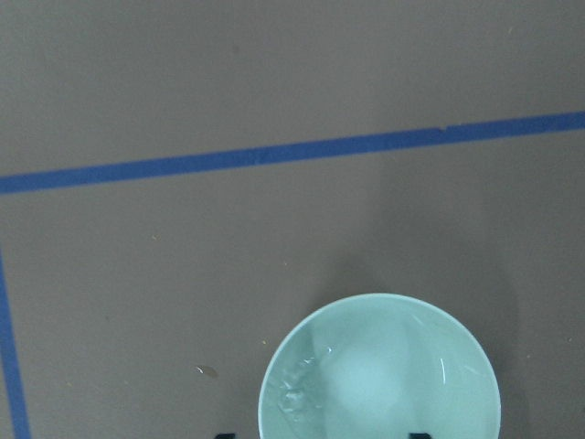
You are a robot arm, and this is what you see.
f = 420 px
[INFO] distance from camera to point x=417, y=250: 28.0 centimeters
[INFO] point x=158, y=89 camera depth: 28.1 centimeters
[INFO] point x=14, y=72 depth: 28.1 centimeters
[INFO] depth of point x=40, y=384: 27.8 centimeters
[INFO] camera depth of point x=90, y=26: 28.1 centimeters
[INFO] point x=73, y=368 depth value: 27.9 centimeters
